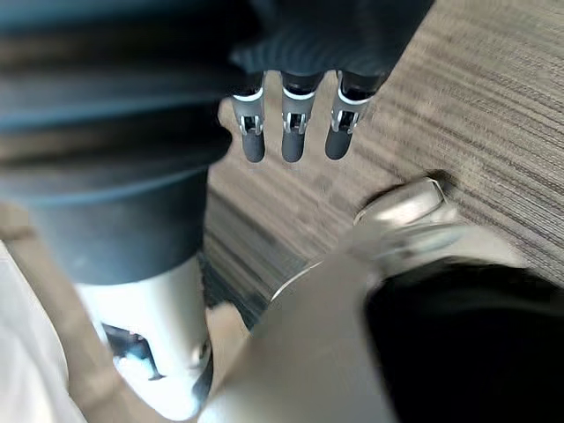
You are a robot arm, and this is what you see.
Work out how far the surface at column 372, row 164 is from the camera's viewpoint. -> I'd say 58.5 centimetres.
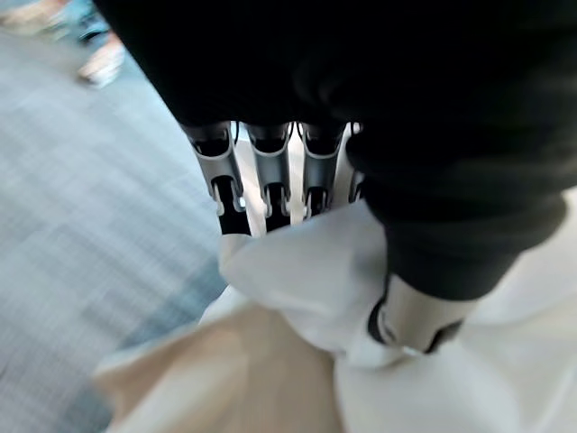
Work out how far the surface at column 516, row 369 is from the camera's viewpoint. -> I'd say 12.3 centimetres.
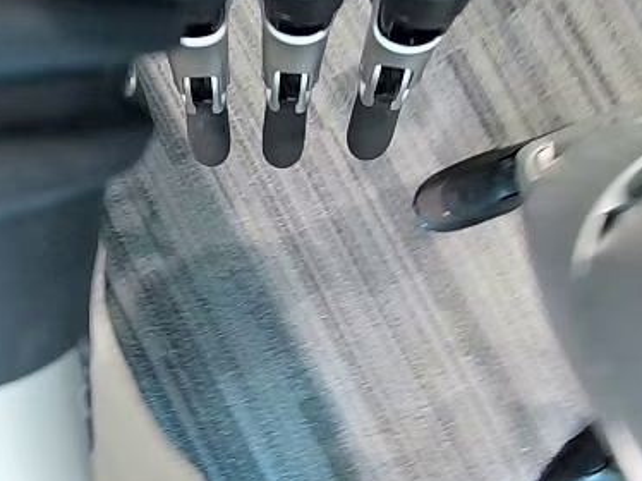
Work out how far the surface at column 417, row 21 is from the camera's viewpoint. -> I'd say 11.6 centimetres.
